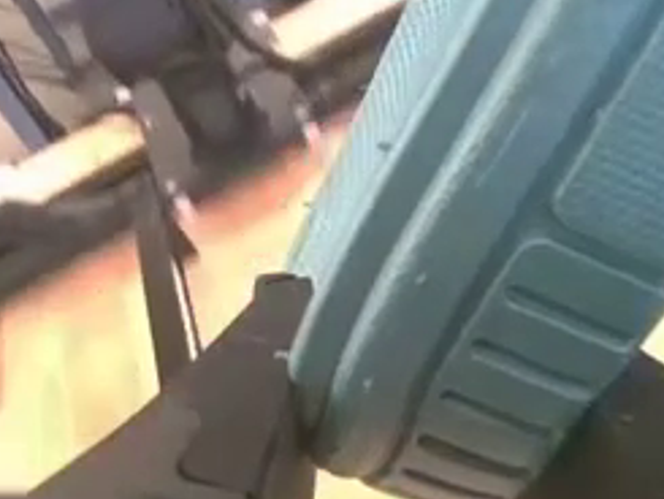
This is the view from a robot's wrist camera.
The depth of the spot at (575, 112) is 6.5cm.
In camera coordinates, the spot at (416, 202) has a depth of 7.3cm.
In the comparison between the spot at (258, 82) and the spot at (313, 400), the closer to the camera is the spot at (313, 400).
The camera depth at the spot at (285, 329) is 9.0cm.
Measured from the camera, the spot at (464, 288) is 7.4cm away.
Along the camera's viewing axis, the spot at (391, 456) is 8.5cm out.
